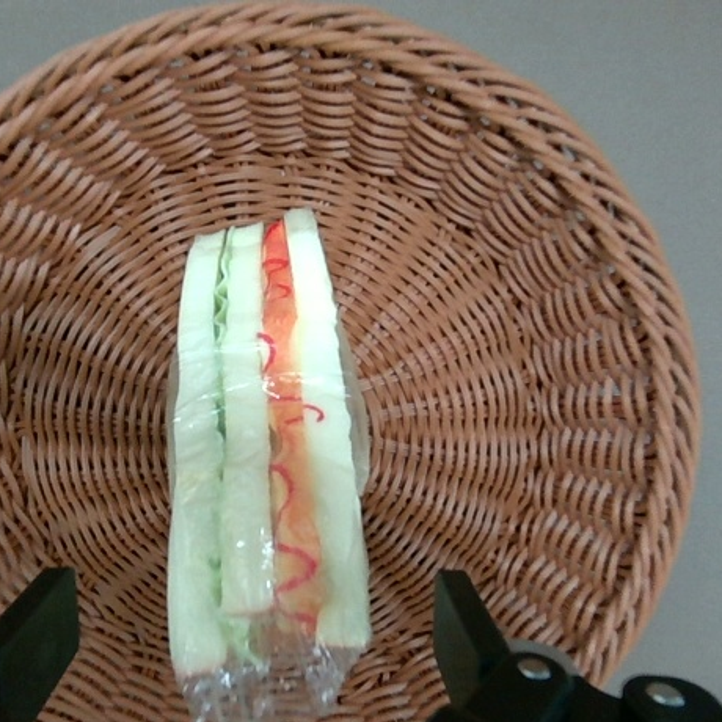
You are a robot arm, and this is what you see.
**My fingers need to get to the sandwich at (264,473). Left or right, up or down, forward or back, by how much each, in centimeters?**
right 0.2 cm, then up 3.2 cm, then back 0.8 cm

